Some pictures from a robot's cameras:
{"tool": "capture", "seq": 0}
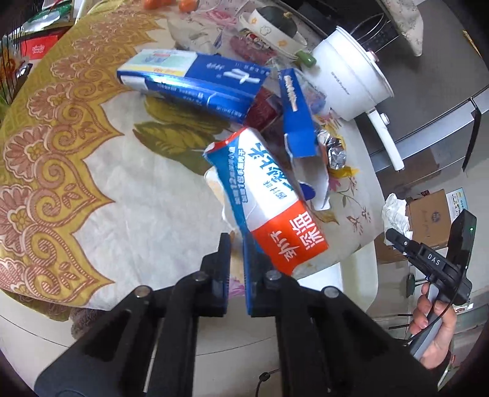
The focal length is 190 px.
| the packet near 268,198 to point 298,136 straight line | 0.051 meters |
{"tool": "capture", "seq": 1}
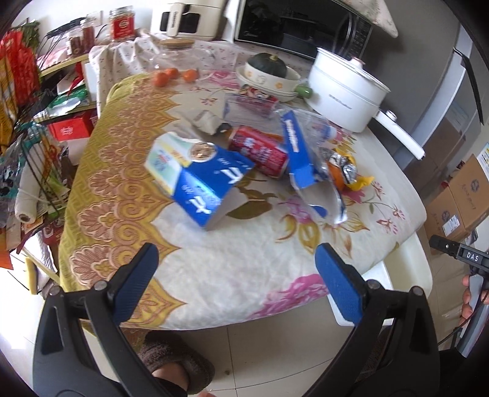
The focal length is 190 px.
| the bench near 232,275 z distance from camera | 0.182 meters |
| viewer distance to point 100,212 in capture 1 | 0.188 meters |
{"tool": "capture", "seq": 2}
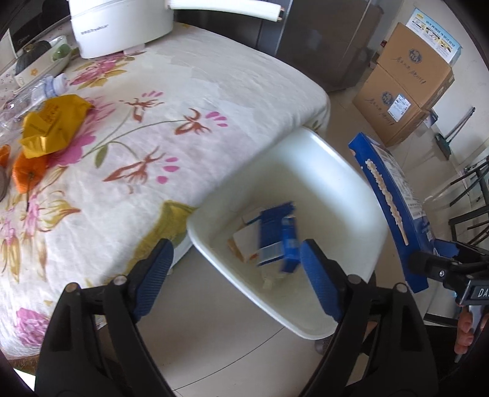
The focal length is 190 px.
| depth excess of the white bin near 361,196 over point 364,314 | 0.198 meters |
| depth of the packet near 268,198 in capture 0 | 0.126 meters |
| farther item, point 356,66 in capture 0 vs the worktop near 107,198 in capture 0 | point 356,66 in capture 0 |
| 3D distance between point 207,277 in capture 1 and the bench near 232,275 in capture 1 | 0.027 meters |
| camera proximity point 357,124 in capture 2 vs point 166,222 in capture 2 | point 166,222 in capture 2 |
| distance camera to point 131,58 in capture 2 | 0.221 meters |
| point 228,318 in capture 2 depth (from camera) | 0.355 meters |
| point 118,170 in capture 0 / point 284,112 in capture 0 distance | 0.147 meters |
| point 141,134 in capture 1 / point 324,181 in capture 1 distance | 0.288 meters |
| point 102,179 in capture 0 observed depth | 0.120 meters |
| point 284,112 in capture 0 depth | 0.150 meters |
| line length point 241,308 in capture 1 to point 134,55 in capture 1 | 0.673 meters |
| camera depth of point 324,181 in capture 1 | 0.194 meters |
